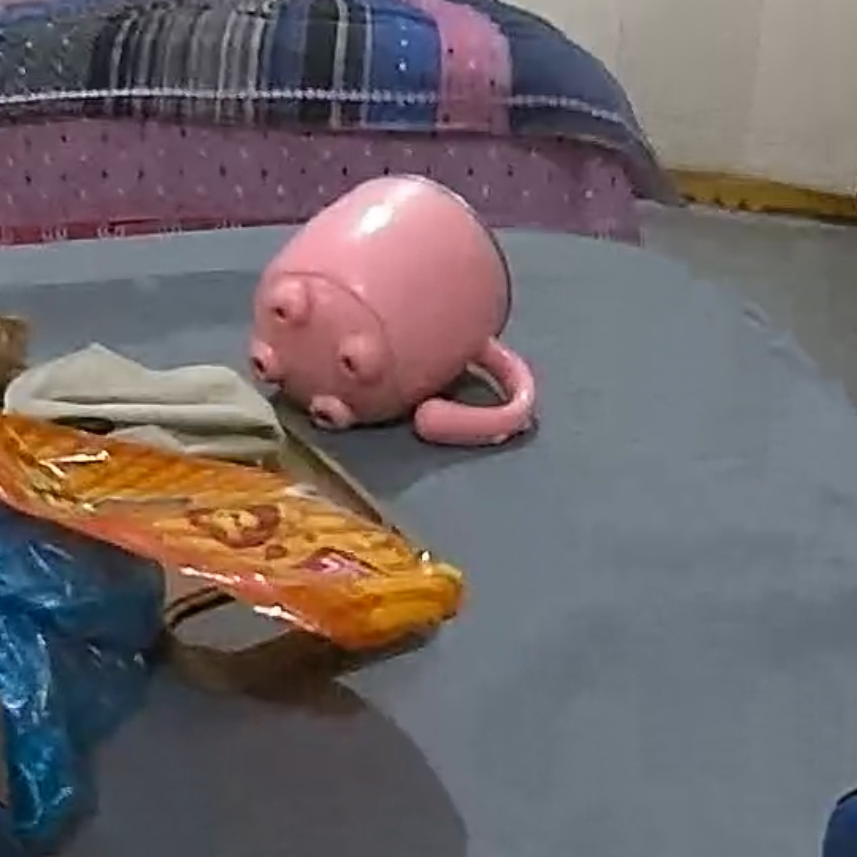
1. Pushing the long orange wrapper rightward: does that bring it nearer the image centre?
yes
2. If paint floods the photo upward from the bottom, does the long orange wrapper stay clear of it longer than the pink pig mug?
no
